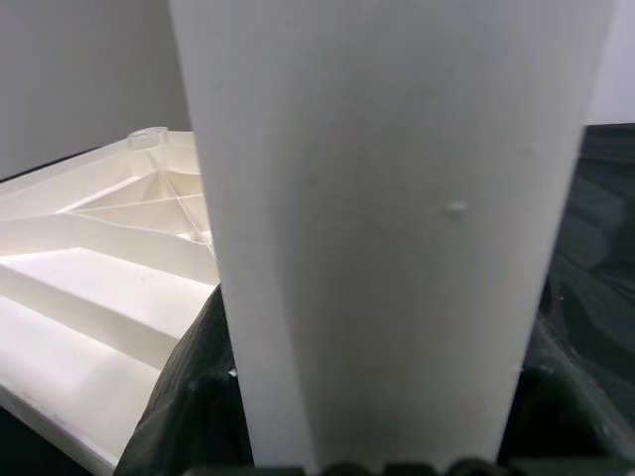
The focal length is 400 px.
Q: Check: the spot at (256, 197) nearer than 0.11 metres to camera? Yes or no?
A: yes
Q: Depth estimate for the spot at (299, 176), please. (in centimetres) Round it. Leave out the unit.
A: 5
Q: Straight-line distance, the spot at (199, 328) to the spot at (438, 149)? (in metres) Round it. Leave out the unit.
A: 0.05
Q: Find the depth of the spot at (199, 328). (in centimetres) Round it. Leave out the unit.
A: 7
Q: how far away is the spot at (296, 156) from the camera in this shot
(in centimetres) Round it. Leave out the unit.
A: 5
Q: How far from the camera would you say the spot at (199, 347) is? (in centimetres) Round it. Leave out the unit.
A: 6
